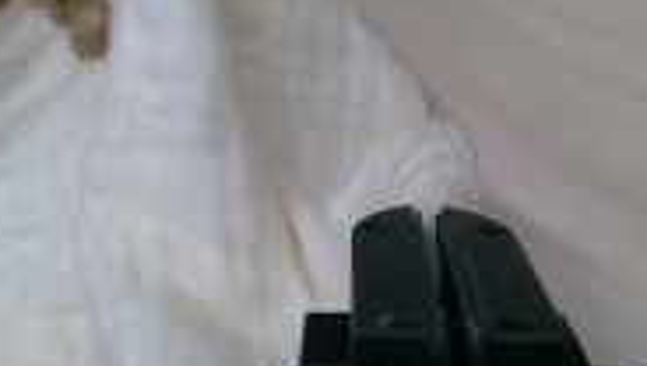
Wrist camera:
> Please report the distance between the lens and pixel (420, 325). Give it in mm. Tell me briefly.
The distance from the camera to pixel (420, 325) is 76 millimetres.
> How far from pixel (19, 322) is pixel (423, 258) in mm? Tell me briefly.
The 3D distance between pixel (423, 258) and pixel (19, 322) comes to 112 millimetres.
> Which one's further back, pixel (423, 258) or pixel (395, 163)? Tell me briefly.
Of the two, pixel (423, 258) and pixel (395, 163), the farther is pixel (395, 163).
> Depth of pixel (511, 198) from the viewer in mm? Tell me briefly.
Looking through the camera, pixel (511, 198) is about 177 millimetres away.
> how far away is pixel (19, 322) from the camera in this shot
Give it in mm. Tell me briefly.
Measured from the camera, pixel (19, 322) is 168 millimetres away.
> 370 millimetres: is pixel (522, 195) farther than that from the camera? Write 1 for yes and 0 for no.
0
